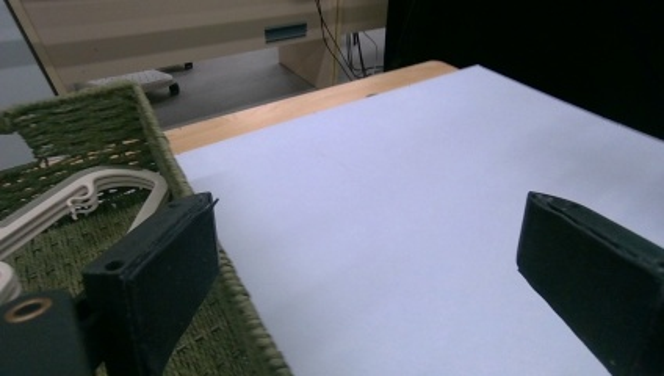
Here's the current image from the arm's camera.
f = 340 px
Estimate depth: the spot at pixel (90, 209). [millimetres]
294mm.
Tell me the distance from the viewpoint to the spot at pixel (165, 162). [millimetres]
232mm.
For the spot at pixel (500, 163) and the spot at pixel (415, 27), whose distance to the camera is larger?
The spot at pixel (415, 27).
What's the length of the vector from the spot at pixel (165, 162) to the spot at pixel (415, 27)? [millimetres]
1450mm.
How much farther from the camera is the spot at pixel (188, 41) than the spot at pixel (5, 237)? [millimetres]
1093mm.
Would you say the spot at pixel (636, 265) sits under 100mm away from the camera? True or false?
True.
